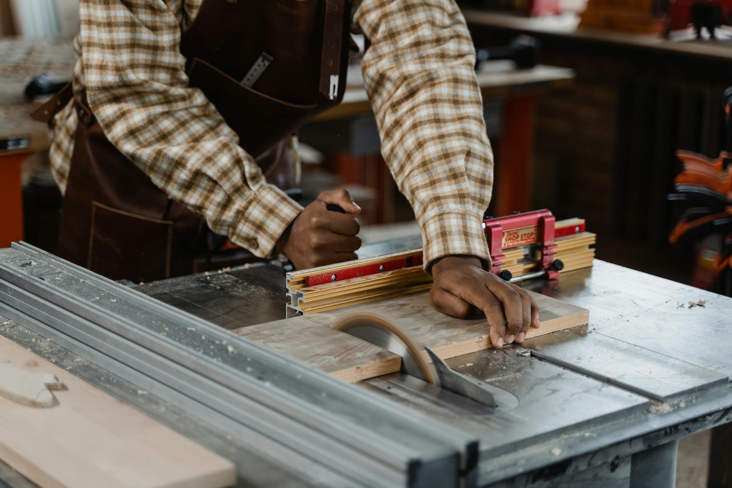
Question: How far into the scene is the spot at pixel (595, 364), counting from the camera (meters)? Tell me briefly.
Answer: Roughly 1.60 meters from the viewpoint.

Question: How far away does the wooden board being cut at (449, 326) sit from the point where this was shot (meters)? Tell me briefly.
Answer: It's about 1.69 meters away.

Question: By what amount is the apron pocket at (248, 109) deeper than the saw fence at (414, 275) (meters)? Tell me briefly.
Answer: I'd say 0.29 meters.

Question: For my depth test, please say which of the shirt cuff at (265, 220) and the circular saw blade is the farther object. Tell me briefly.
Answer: Probably the shirt cuff.

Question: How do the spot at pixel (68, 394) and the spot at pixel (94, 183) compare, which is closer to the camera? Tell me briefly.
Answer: It looks like the spot at pixel (68, 394) is nearer.

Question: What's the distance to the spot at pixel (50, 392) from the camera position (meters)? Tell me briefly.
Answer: Its depth is about 1.48 meters.

